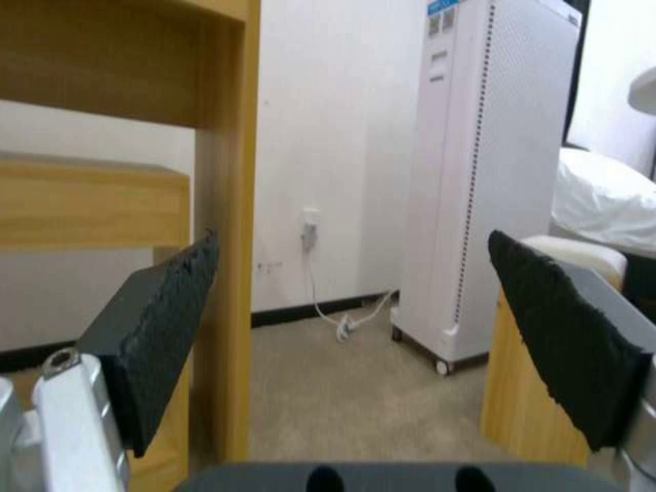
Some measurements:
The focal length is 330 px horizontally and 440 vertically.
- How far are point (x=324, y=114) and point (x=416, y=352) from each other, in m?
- 0.820 metres.
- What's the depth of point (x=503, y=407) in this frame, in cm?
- 85.4 centimetres.
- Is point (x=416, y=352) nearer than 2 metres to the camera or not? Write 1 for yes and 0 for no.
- 1
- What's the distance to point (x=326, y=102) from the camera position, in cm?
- 138.9 centimetres.
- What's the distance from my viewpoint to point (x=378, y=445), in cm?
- 84.1 centimetres.
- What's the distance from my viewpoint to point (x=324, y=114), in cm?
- 139.5 centimetres.
